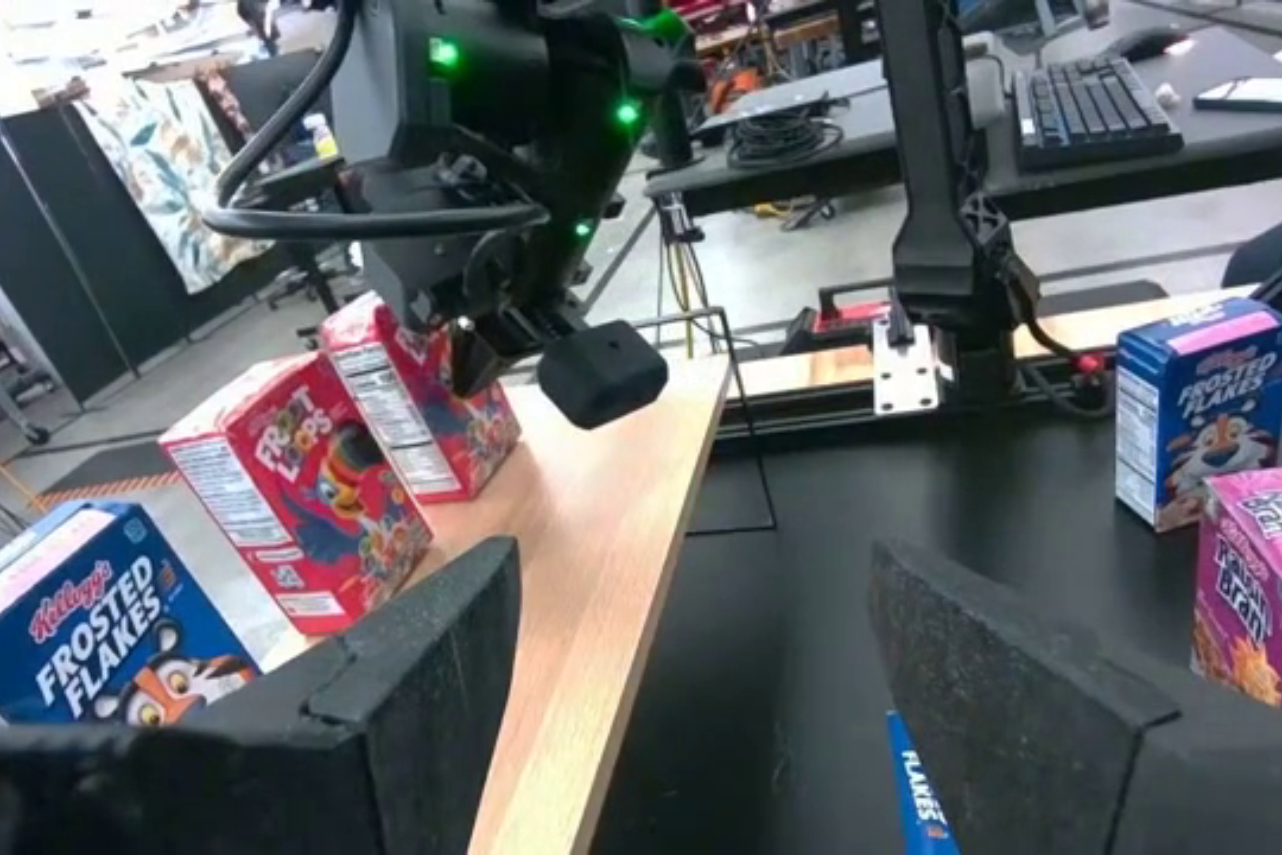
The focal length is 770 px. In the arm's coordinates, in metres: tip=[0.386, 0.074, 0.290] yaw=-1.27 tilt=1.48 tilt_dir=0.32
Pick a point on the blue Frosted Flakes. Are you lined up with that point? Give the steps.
Blue Frosted Flakes: at (65, 630)
Going straight down, the gripper lands: below the image
Error right in the image: about -0.205 m
Error up in the image: about 0.098 m
Image right, in the arm's axes = (cos(yaw), sin(yaw)) = (cos(-1.27), sin(-1.27)) = (0.296, -0.955)
Image up, in the arm's axes = (-sin(yaw), cos(yaw)) = (0.955, 0.296)
Move = error right * image right + error up * image up = -0.205 * (0.296, -0.955) + 0.098 * (0.955, 0.296) = (0.033, 0.225) m
Target = tip + move = (0.386, 0.074) + (0.033, 0.225) = (0.419, 0.299) m
Distance to move = sqrt(0.033^2 + 0.225^2) = 0.227 m
Lined up (within 0.02 m)? 0.227 >= 0.02, so no
